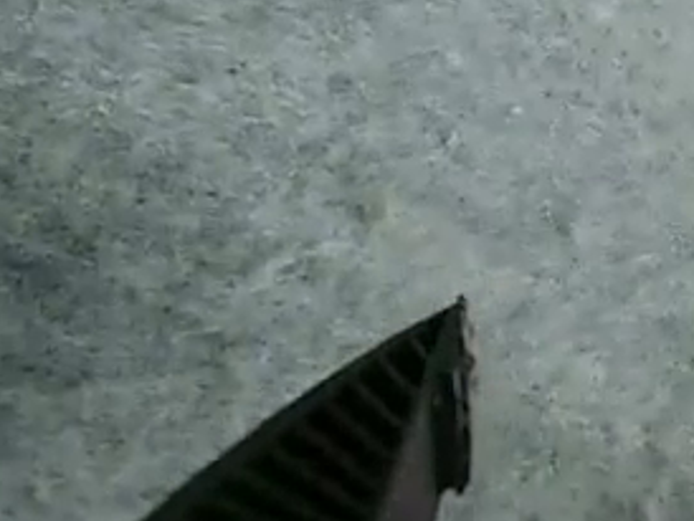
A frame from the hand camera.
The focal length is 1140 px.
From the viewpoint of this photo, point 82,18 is 26 centimetres away.
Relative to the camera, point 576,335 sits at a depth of 27 centimetres.
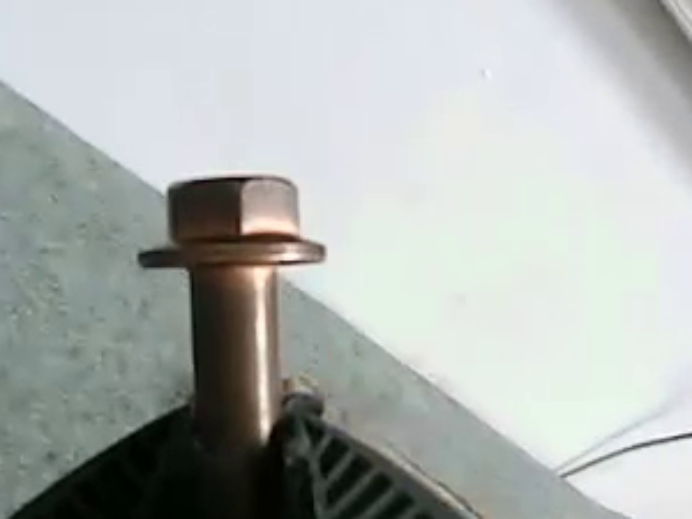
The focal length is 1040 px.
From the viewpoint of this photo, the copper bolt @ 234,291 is 11 centimetres away.
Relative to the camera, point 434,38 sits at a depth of 50 centimetres.
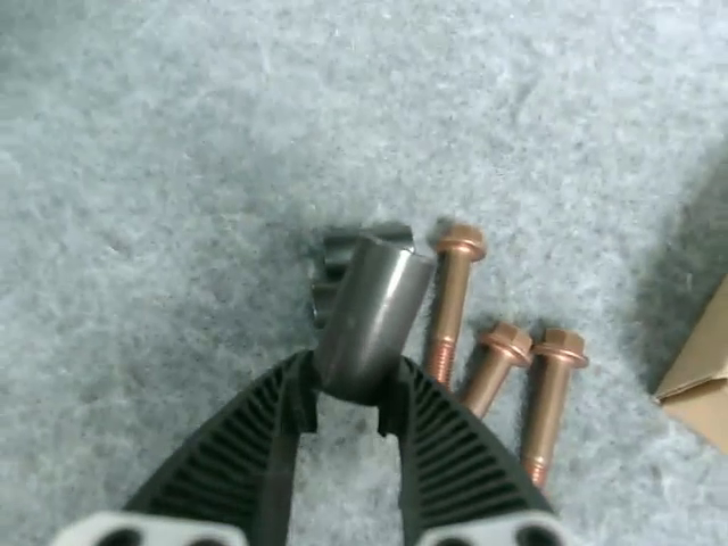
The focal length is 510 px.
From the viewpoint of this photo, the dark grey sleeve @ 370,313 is 12 centimetres away.
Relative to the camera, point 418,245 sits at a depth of 21 centimetres.
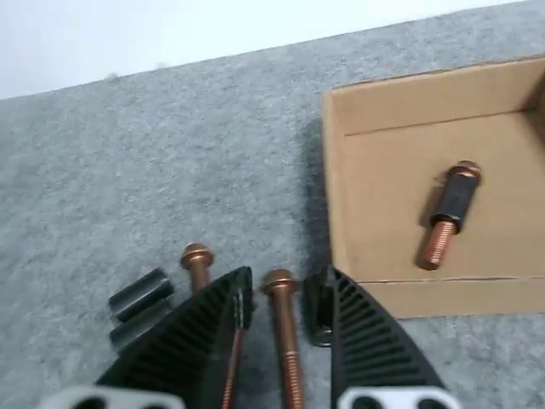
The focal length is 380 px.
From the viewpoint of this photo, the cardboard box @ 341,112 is 28 centimetres away.
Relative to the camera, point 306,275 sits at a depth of 22 centimetres.
